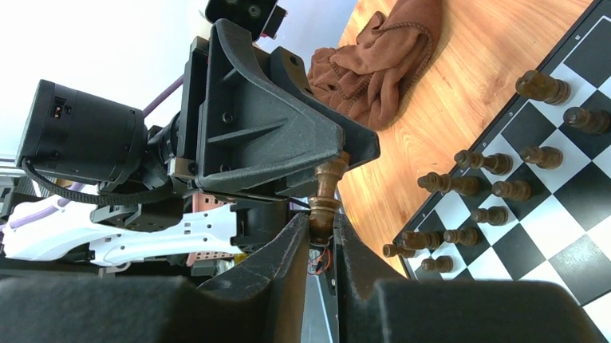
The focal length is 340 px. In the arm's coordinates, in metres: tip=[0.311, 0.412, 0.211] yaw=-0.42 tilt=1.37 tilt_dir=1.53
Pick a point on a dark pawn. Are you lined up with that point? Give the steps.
Dark pawn: at (583, 119)
Spot straight below the gripper: (549, 239)
Gap right in the image ≈ 0.046 m
Gap up in the image ≈ 0.064 m
Image right, in the arm's axes = (cos(yaw), sin(yaw)) = (cos(-0.42), sin(-0.42)) = (0.913, -0.408)
Image up, in the arm's axes = (-sin(yaw), cos(yaw)) = (0.408, 0.913)
Move = gap right · image right + gap up · image up = 0.046 · (0.913, -0.408) + 0.064 · (0.408, 0.913) = (0.068, 0.040) m
Target = tip + move = (0.311, 0.412) + (0.068, 0.040) = (0.379, 0.452) m
Length of the move = √(0.068² + 0.040²) = 0.079 m
Lined up (within 0.02 m)? 0.079 ≥ 0.02, so no
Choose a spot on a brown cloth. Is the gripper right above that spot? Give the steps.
Brown cloth: at (362, 75)
Spot straight below the gripper: (549, 239)
Gap right in the image ≈ -0.201 m
Gap up in the image ≈ 0.233 m
Image right, in the arm's axes = (cos(yaw), sin(yaw)) = (cos(-0.42), sin(-0.42)) = (0.913, -0.408)
Image up, in the arm's axes = (-sin(yaw), cos(yaw)) = (0.408, 0.913)
Move = gap right · image right + gap up · image up = -0.201 · (0.913, -0.408) + 0.233 · (0.408, 0.913) = (-0.088, 0.295) m
Target = tip + move = (0.311, 0.412) + (-0.088, 0.295) = (0.223, 0.707) m
Length of the move = √((-0.088)² + 0.295²) = 0.308 m
Lined up (within 0.02 m)? 0.308 ≥ 0.02, so no
